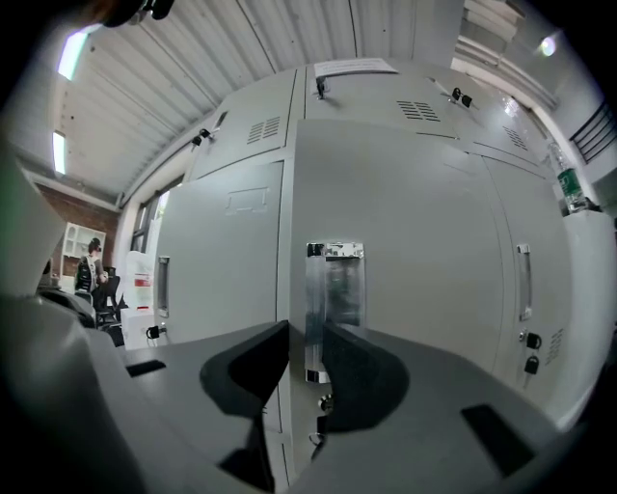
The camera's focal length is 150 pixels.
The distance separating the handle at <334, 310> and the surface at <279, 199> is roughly 148 mm.
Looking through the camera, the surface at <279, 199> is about 184 mm away.
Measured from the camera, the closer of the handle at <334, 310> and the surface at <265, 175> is the handle at <334, 310>.
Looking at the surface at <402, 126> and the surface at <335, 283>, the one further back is the surface at <402, 126>.
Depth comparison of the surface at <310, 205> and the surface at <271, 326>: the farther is the surface at <310, 205>.
